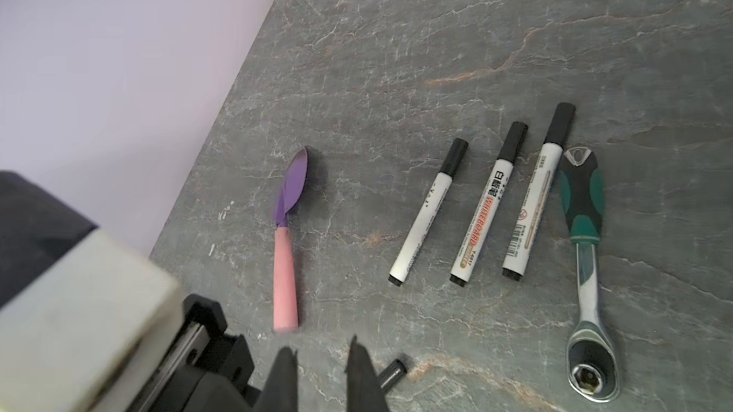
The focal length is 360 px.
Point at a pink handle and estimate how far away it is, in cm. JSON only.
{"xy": [286, 306], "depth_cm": 37.6}
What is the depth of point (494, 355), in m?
0.26
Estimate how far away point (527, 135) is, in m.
0.31
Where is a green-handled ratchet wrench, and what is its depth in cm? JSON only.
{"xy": [591, 351], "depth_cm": 21.9}
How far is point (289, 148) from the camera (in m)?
0.50
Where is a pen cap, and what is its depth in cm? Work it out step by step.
Pixel: (559, 128)
Opposite edges: (553, 142), (568, 103)
Size in pixels = √((568 − 553)² + (142 − 103)²) = 42 px
Physical size ≈ 3.4 cm
Distance = focal length × physical size / size in pixels = 360 × 3.4 / 42 = 29.1 cm
